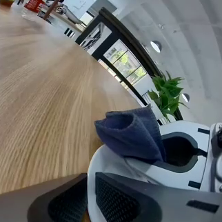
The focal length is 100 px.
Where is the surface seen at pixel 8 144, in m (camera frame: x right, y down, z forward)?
(-0.082, 0.025, 0.056)

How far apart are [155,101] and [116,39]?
17.70 inches

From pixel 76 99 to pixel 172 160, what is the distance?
0.589 ft

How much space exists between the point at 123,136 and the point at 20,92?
0.406 feet

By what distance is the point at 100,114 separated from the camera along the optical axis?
211 millimetres

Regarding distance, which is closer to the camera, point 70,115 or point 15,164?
point 15,164

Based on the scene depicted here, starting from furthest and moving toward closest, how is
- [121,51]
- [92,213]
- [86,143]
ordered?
[121,51], [86,143], [92,213]

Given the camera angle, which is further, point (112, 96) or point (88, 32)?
point (88, 32)

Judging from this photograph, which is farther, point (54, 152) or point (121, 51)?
point (121, 51)

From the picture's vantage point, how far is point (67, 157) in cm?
9.6

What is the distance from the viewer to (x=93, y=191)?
95mm

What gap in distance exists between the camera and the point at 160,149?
0.122 metres

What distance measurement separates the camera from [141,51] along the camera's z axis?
0.654 m

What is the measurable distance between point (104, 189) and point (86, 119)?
10.9cm

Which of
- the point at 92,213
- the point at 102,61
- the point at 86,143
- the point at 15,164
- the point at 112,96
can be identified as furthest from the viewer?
the point at 102,61

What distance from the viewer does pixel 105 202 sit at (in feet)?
0.250

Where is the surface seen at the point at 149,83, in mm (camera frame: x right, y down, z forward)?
(2087, -1487, 5653)

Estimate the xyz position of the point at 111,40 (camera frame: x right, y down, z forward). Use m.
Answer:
(0.016, -0.449, 0.621)

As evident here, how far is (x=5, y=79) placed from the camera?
0.083 meters

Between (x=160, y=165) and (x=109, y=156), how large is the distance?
6.7 cm

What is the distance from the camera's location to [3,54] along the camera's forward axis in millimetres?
96

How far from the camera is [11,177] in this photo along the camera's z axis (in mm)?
45

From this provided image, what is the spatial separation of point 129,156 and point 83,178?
6.7 cm
